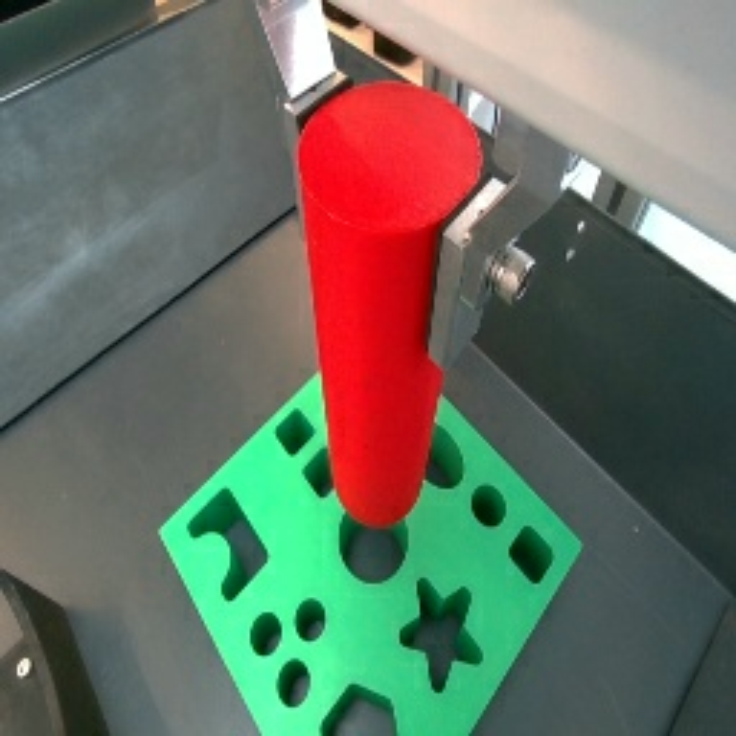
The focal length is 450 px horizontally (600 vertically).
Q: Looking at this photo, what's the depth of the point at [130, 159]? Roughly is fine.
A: The point at [130, 159] has a depth from the camera of 19in.
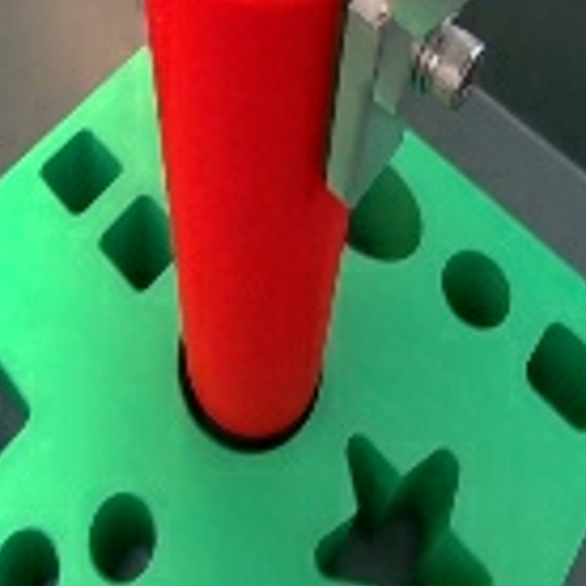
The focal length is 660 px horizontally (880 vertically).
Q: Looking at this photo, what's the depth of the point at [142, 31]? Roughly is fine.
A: The point at [142, 31] has a depth from the camera of 15in.
